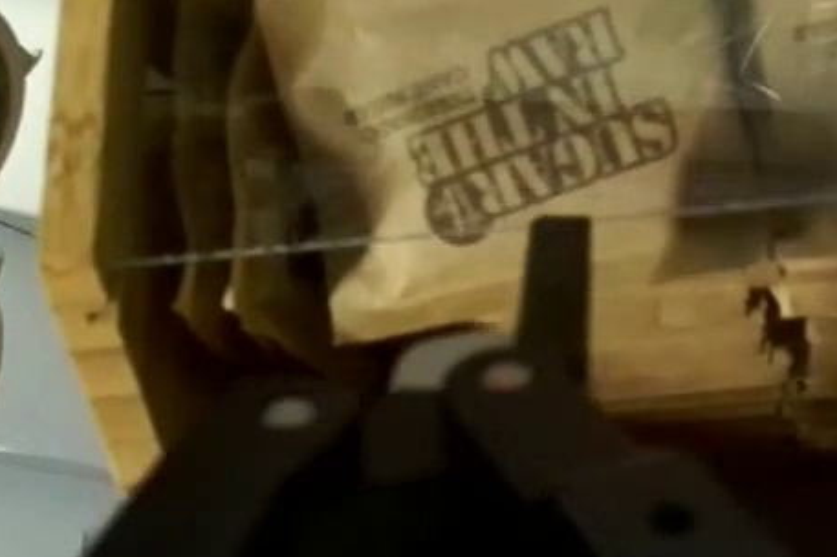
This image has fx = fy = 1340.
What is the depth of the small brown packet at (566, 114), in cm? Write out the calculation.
Physical size ≈ 5.8 cm
Edge pixels: (305, 169), (728, 81)
Apparent size = √((728 - 305)² + (169 - 81)²) = 432 px
Distance from the camera = focal length · physical size / apparent size = 1340 · 5.8 / 432 = 18.0 cm
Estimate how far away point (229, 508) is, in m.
0.102
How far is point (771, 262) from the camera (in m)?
0.184
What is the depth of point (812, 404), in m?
0.259
